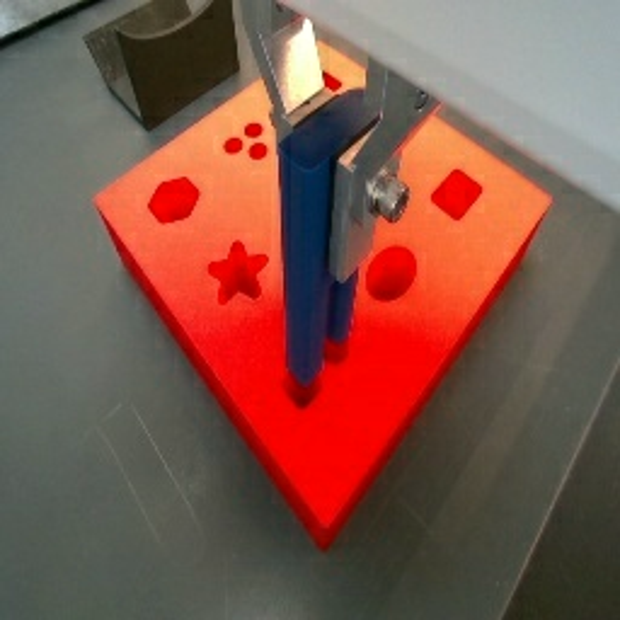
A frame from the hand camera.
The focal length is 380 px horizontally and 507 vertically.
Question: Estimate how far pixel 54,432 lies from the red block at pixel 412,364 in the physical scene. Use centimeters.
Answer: 22.6

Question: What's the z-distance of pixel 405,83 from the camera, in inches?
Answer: 3.8

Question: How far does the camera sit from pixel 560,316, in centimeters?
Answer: 27.5

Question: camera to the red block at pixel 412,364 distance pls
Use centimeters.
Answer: 20.5

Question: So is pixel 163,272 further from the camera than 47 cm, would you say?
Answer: No.

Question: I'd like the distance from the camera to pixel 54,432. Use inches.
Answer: 9.6

